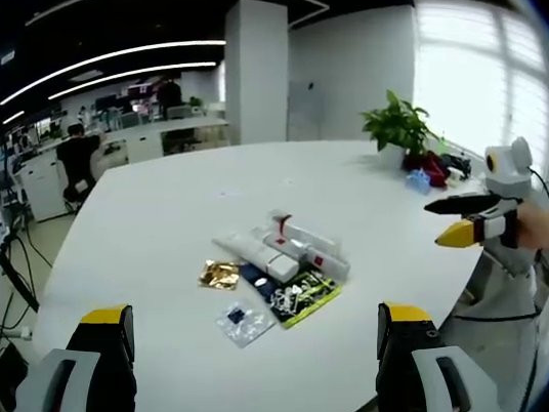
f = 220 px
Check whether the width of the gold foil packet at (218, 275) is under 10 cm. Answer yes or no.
Yes.
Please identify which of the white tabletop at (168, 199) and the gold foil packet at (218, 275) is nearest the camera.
The gold foil packet.
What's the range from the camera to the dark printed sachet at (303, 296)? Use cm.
30.6 cm.
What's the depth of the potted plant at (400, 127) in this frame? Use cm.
76.6 cm.
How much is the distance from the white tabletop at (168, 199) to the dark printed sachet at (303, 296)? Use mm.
472 mm.
